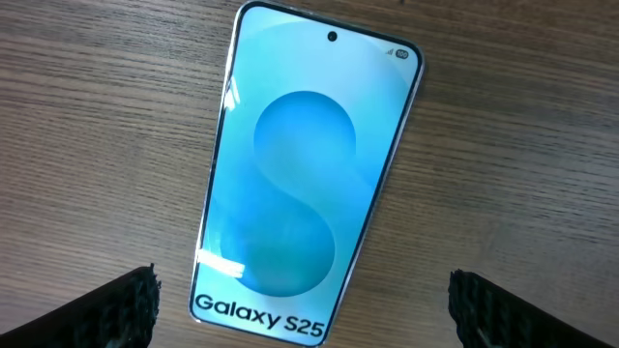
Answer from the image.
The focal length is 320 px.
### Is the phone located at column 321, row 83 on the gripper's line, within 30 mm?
Nope.

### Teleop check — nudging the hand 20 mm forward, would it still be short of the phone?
Yep.

